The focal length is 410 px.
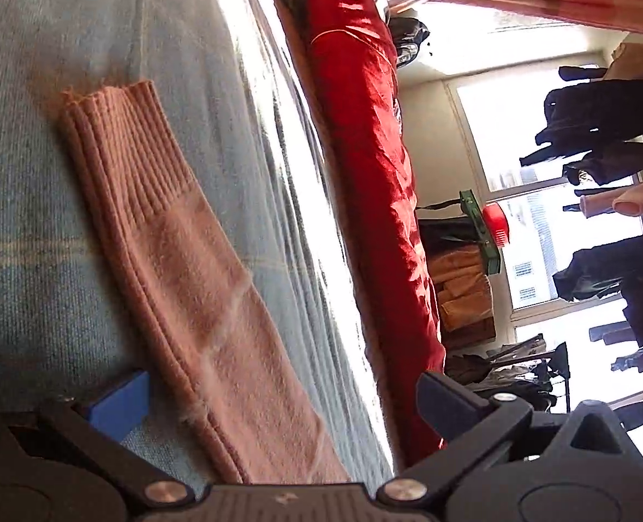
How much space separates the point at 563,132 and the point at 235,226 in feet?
6.608

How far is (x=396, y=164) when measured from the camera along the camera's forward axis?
0.773 metres

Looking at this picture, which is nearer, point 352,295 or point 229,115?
point 229,115

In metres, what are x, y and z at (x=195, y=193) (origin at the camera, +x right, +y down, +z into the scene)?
(-0.059, -0.032, 0.184)

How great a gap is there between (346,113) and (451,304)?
1.291 m

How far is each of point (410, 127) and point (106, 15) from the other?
8.146 ft

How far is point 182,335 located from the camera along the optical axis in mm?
147

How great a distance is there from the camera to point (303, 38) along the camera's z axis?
762 mm

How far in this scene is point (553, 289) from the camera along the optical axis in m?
2.292

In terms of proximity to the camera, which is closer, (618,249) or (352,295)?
(352,295)

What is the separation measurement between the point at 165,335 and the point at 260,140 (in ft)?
0.756

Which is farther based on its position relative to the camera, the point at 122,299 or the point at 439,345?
the point at 439,345

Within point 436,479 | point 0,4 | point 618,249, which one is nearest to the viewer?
point 436,479

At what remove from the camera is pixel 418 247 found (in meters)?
0.846

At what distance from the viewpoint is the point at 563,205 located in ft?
7.109

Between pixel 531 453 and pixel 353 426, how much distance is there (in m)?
0.333

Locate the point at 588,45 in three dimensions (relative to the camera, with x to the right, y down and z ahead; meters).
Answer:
(1.749, -1.393, 1.926)

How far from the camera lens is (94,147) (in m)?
0.126

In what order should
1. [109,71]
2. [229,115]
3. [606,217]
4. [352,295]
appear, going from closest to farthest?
[109,71] → [229,115] → [352,295] → [606,217]

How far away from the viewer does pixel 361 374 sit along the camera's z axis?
48.7cm

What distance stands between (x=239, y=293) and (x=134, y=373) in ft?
0.293

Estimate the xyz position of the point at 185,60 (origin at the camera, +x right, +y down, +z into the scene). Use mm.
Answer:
(-83, -128, 225)

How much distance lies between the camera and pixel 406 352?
2.298 ft
